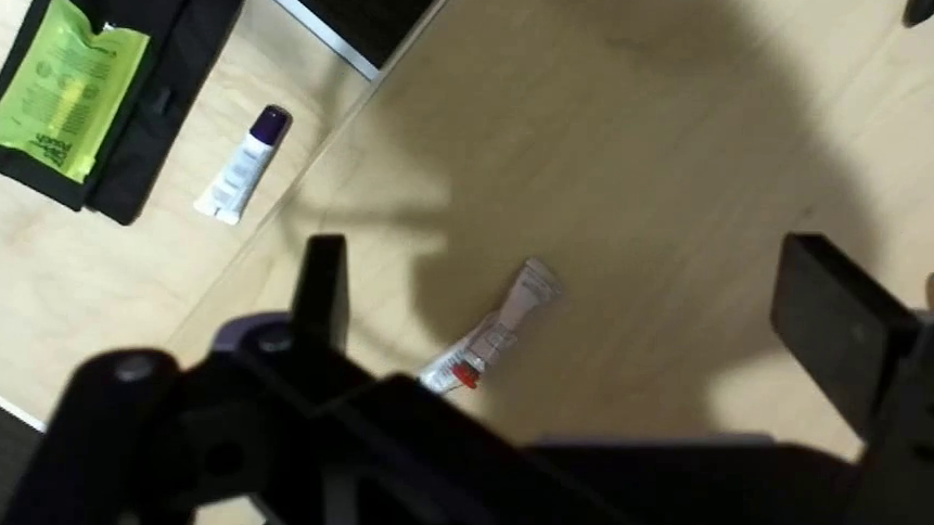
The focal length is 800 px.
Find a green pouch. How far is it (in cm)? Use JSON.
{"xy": [59, 105], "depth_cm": 46.2}
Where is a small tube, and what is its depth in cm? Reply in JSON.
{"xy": [222, 203], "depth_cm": 50.3}
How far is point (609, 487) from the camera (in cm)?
8.7
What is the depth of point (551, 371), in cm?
47.9
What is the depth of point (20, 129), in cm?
46.3
